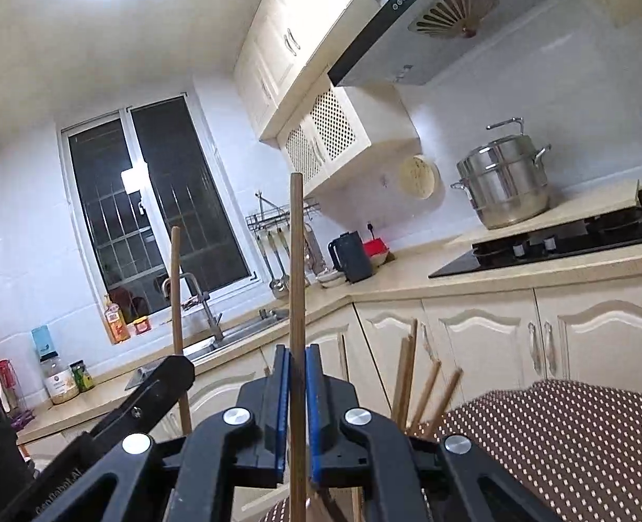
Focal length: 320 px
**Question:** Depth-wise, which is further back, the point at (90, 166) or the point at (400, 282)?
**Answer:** point at (90, 166)

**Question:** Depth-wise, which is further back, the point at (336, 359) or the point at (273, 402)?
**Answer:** point at (336, 359)

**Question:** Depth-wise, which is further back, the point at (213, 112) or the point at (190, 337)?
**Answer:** point at (213, 112)

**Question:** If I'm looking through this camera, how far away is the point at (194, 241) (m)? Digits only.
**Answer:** 1.75

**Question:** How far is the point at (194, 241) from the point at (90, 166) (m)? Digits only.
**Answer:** 0.84

